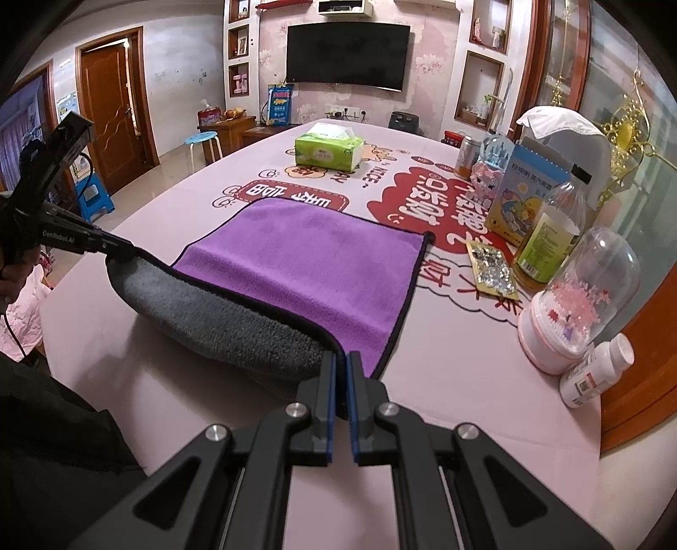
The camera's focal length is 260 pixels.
Input: Which is farther away in this picture, the surface at 279,75 or the towel at 305,254?
Output: the surface at 279,75
Input: If you stretched a string from the blue box at 525,199 straight to the towel at 305,254, how long would it be? [centimetres]
Output: 37.5 centimeters
Input: Estimate the extra distance from the camera to the surface at 498,212 compared with the surface at 298,415. [centimetres]
Output: 31.8 centimeters
Input: Please tell me whether the surface at 397,244 or the surface at 408,170 is farther from the camera.
Output: the surface at 408,170
